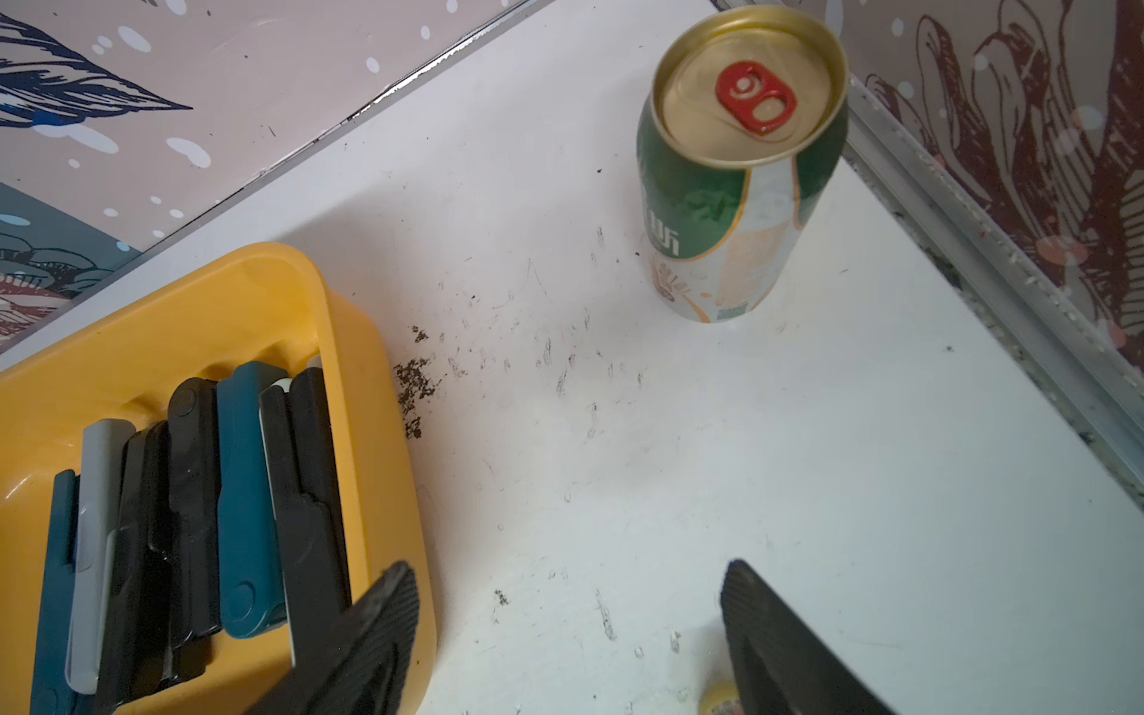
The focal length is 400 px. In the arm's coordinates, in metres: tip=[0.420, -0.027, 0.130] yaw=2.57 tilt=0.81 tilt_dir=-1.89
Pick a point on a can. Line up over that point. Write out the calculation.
Can: at (740, 137)
Going straight down, the gripper lands at: (631, 535)
Error right in the image ≈ 0.051 m
Error up in the image ≈ 0.110 m
Image right, in the arm's axes = (cos(yaw), sin(yaw)) = (cos(2.57), sin(2.57)) = (-0.841, 0.541)
Image up, in the arm's axes = (-sin(yaw), cos(yaw)) = (-0.541, -0.841)
Move = error right × image right + error up × image up = 0.051 × (-0.841, 0.541) + 0.110 × (-0.541, -0.841) = (-0.102, -0.065) m
Target = tip + move = (0.420, -0.027) + (-0.102, -0.065) = (0.318, -0.092) m
Length of the move = √((-0.102)² + (-0.065)²) = 0.121 m
Lined up before the move (within 0.02 m)? 0.121 ≥ 0.02, so no
